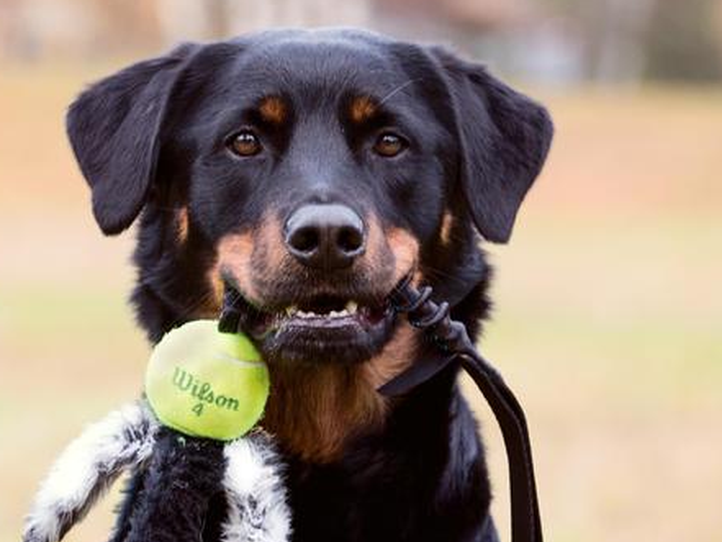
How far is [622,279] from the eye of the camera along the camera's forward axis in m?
17.4

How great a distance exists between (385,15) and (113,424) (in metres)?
52.7

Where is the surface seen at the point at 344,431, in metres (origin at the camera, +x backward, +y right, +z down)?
(-3.34, -0.03, 0.33)

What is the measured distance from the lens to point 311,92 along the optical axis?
3.54 metres

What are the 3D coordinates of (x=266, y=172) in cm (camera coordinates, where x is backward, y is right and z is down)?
(-344, -20, -21)

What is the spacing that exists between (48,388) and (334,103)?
7.65m

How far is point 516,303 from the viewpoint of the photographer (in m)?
15.4

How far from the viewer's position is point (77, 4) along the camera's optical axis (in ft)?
192

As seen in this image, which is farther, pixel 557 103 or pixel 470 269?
pixel 557 103

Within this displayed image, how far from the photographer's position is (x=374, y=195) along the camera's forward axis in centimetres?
337

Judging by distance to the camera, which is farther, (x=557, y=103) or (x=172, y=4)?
(x=172, y=4)

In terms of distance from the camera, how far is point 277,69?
3574mm

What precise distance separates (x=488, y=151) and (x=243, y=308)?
2.58 feet

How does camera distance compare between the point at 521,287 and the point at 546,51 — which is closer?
the point at 521,287

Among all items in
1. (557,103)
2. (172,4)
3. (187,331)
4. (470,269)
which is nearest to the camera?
(187,331)

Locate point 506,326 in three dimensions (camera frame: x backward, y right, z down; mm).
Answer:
(-14001, 1253, 480)

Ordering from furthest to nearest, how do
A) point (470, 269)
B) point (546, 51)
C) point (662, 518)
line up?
point (546, 51) → point (662, 518) → point (470, 269)

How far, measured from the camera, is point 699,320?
14848 mm

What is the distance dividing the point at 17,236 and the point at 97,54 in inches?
1412

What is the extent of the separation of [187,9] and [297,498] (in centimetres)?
3801

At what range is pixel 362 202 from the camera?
3270 millimetres

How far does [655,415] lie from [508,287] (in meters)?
6.10

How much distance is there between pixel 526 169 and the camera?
371 cm
